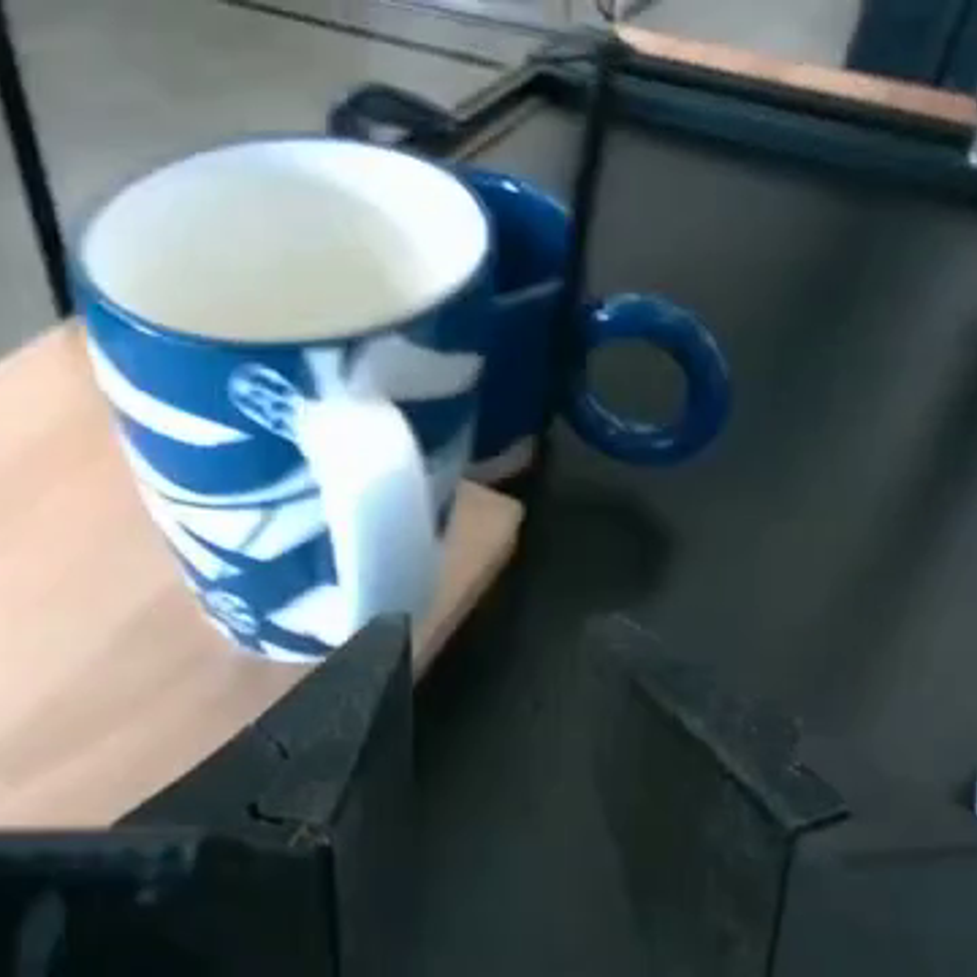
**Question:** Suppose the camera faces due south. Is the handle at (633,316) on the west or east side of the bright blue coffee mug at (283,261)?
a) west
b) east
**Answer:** a

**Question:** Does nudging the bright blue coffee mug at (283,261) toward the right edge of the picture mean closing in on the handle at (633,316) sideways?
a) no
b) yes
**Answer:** b

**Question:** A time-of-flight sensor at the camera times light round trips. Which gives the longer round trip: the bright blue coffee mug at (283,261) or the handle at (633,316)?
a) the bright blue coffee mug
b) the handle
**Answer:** b

